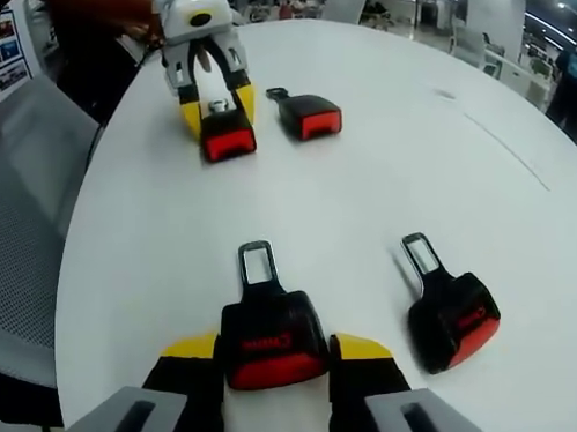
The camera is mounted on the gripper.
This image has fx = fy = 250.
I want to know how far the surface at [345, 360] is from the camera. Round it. Somewhere near 3 inches.
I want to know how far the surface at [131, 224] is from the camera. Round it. Somewhere near 8 inches.
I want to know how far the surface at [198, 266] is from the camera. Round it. Somewhere near 6 inches.
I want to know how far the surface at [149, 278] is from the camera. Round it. Somewhere near 6 inches.
